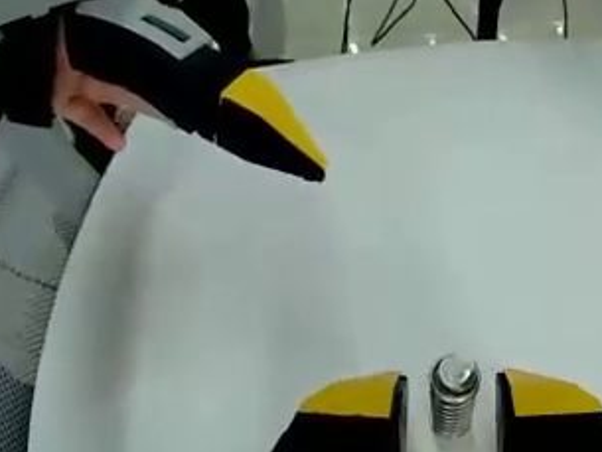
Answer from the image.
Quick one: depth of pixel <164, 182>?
Roughly 31.0 cm

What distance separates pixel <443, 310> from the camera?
Roughly 18.8 cm

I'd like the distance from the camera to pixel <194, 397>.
Roughly 18.7 cm

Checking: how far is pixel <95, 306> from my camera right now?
Roughly 23.9 cm

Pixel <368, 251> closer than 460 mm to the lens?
Yes

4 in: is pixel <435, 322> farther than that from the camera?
Yes

